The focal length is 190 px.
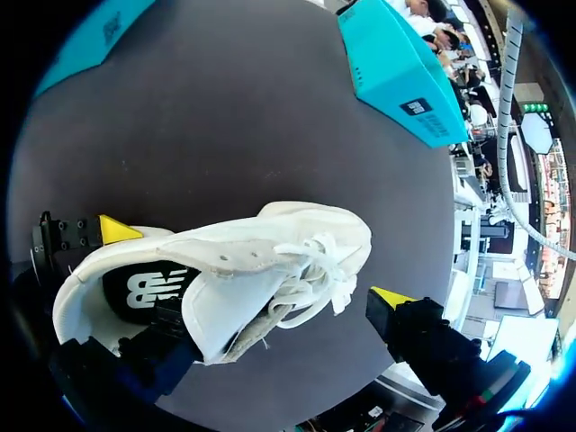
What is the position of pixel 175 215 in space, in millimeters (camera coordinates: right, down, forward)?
(-115, -5, 147)

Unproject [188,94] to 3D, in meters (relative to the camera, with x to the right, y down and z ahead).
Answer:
(-0.120, -0.135, 0.140)

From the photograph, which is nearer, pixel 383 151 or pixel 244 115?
pixel 244 115

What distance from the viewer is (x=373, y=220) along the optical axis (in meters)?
0.288

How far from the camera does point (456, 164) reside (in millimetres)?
1583

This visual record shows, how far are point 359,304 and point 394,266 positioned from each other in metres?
0.113

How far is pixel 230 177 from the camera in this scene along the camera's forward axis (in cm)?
17.4

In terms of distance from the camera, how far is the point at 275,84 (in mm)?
192

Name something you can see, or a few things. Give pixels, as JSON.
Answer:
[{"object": "lifted tongue", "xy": [243, 298]}]

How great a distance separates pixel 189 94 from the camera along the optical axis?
0.141m

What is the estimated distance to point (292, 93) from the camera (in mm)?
206

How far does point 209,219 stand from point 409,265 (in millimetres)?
406

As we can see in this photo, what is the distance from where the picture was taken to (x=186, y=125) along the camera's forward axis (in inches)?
5.72

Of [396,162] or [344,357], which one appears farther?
[396,162]

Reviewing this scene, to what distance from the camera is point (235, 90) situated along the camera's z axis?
0.167 m

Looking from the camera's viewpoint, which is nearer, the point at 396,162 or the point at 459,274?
the point at 396,162

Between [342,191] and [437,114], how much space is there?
0.946 ft

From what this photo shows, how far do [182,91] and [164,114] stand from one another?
3.4 centimetres
